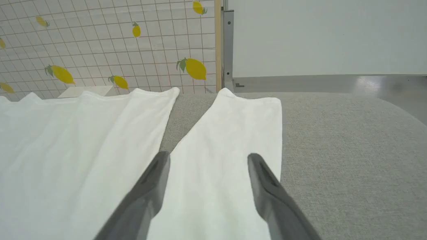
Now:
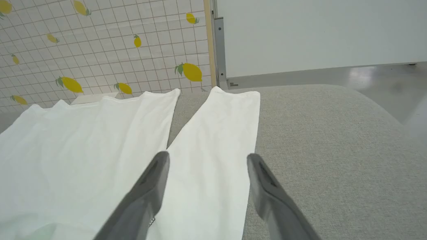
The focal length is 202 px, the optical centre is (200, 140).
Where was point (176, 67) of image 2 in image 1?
[178, 62]
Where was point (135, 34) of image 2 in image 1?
[135, 22]
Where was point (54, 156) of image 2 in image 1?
[0, 173]
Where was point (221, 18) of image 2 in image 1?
[232, 11]
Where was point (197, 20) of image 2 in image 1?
[205, 10]
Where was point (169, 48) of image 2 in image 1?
[172, 40]
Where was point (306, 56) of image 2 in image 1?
[322, 59]
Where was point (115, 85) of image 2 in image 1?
[110, 78]
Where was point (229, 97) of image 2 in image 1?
[242, 104]
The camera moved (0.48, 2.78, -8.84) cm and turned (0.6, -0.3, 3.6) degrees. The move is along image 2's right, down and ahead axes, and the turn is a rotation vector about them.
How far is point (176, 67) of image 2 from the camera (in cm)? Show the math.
Match in image 1: (178, 62)
Lens distortion: small
Corrected for the turn = (178, 62) rotated by (-0.6, 0.3, -3.6) degrees = (174, 66)
Disparity in x = 174 - 176 = -2 px, too small to triangulate
Depth by eye ≈ 89.0 cm
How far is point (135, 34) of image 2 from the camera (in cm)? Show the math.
Match in image 1: (135, 22)
Lens distortion: small
Corrected for the turn = (135, 22) rotated by (-0.6, 0.3, -3.6) degrees = (129, 29)
Disparity in x = 129 - 135 = -6 px, too small to triangulate
Depth by eye ≈ 80.4 cm
